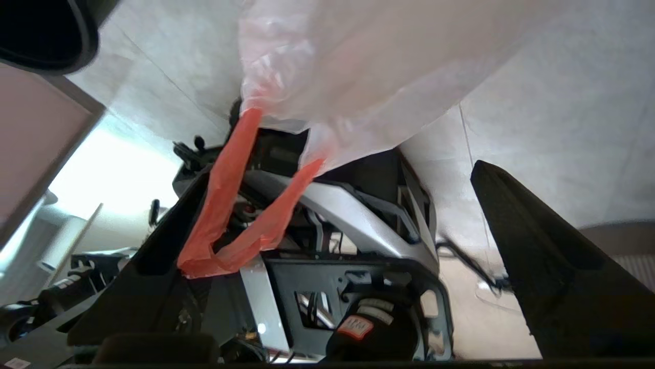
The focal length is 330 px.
Q: What's the distance from my viewpoint to the point at [35, 316]? Report lengths in centimetres. Just the number.
A: 61.3
Q: Estimate depth: the point at [50, 144]. Report lengths in centimetres. Just the number.
A: 83.2
Q: Tell me how far it is between the point at [557, 202] and the point at [17, 95]. Report lengths in centimetres. Just the number.
A: 135.6
Q: Which one is farther, camera-wise: the point at [237, 342] or the point at [492, 248]?
A: point at [492, 248]
Q: distance from camera to the point at [17, 95]? Report lengths in centimetres. Just the number.
A: 78.6
Q: Relative to the camera, is the point at [357, 290] nearer than the point at [557, 202]?
A: Yes
